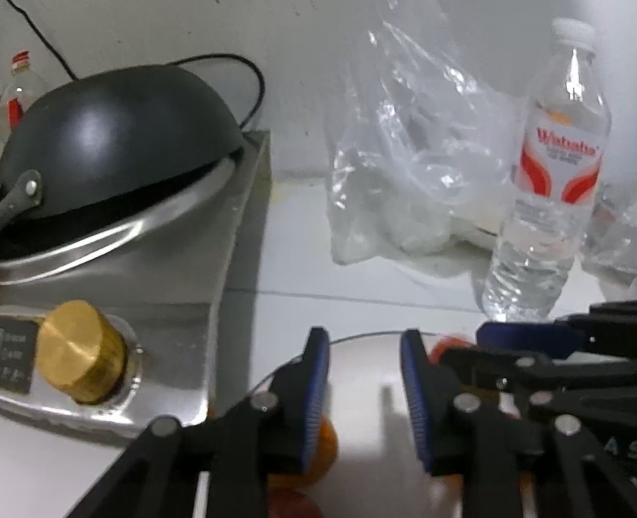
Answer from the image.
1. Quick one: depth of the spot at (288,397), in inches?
Looks like 3.3 in.
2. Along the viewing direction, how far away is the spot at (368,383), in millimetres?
Maybe 177 mm.
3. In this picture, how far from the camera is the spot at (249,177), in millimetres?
That's 280 mm.
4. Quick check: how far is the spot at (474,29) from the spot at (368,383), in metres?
Around 0.510 m.
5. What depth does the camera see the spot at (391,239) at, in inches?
That's 12.0 in.
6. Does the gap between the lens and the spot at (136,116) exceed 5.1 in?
yes
